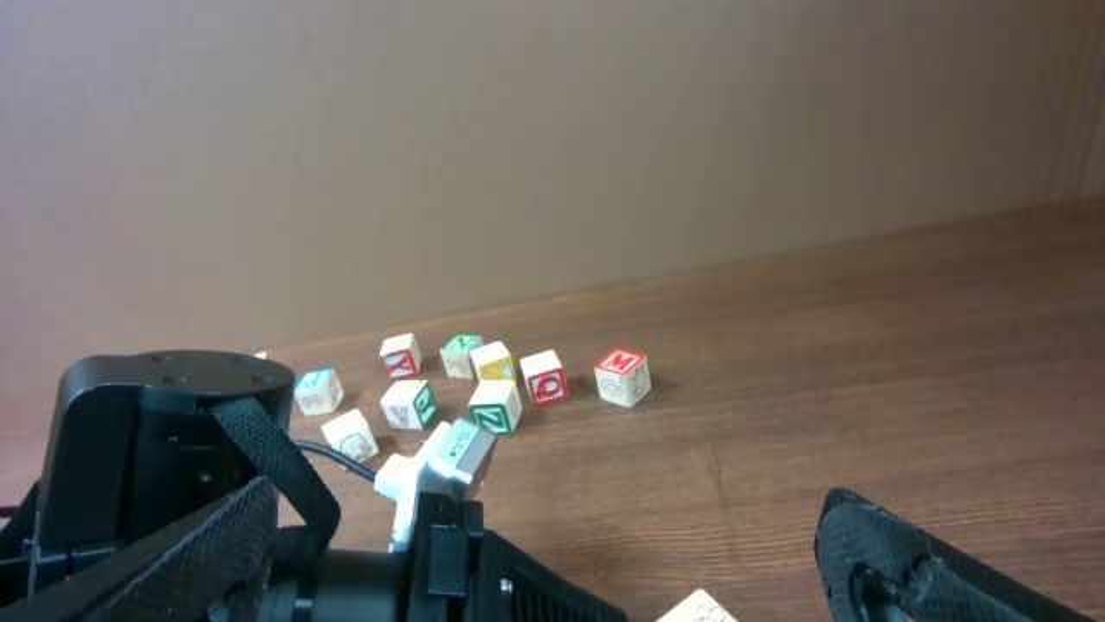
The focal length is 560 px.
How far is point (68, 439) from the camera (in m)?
0.17
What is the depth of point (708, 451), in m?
0.37
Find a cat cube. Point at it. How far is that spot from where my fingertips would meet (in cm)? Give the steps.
Where the fingertips would meet: pixel (545, 515), depth ≈ 9.5 cm
Cat cube: pixel (624, 380), depth ≈ 41.9 cm
Forward = object depth - fingertip depth = 41.9 - 9.5 = 32.4 cm
Right of the fingertips ≈ 5.8 cm
Down from the fingertips ≈ 1.8 cm
Distance = √(forward² + right² + down²) = √(32.4² + 5.8² + 1.8²) = 33.0 cm
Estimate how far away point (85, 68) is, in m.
0.55
